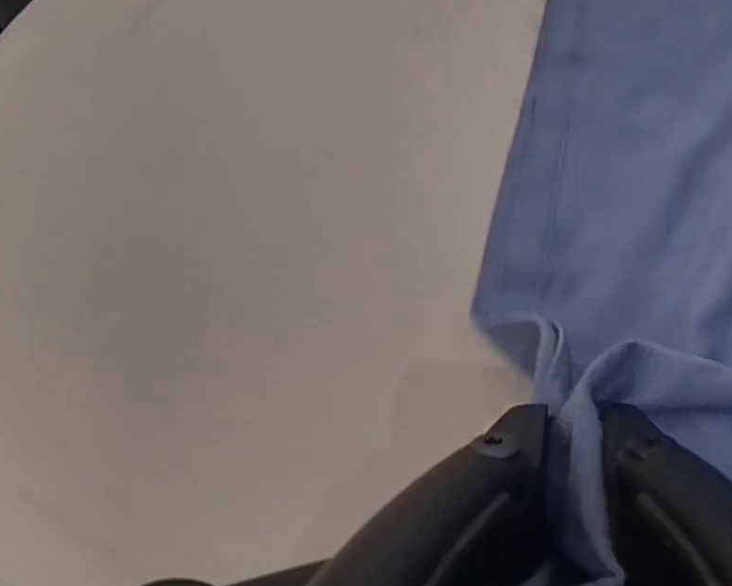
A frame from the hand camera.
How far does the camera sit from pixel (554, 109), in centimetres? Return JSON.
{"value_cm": 25.9}
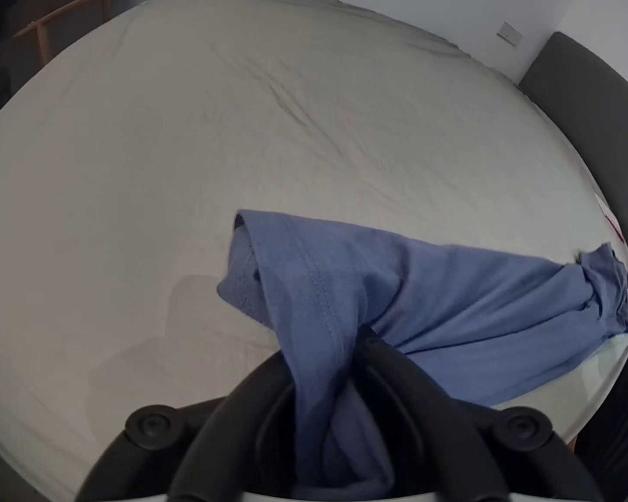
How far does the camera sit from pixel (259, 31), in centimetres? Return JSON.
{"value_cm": 34.3}
